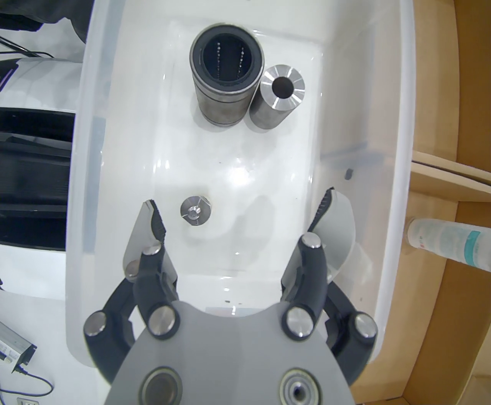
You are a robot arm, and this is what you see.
(1) In mm, what is the displacement from the camera's optical center to the large dark steel cylindrical bearing? Use the axes x right, y down, z forward.
Solution: (-9, -72, 124)
(2) Taking the camera as the origin, where is the small round silver metal stud? Express it as x, y, z in mm along x right, y down, z forward.
Solution: (-34, 11, 146)
(3) What translation vector, in mm, points from the camera to the shorter bright silver metal bushing? Axes: x right, y down, z forward.
Solution: (31, -80, 146)
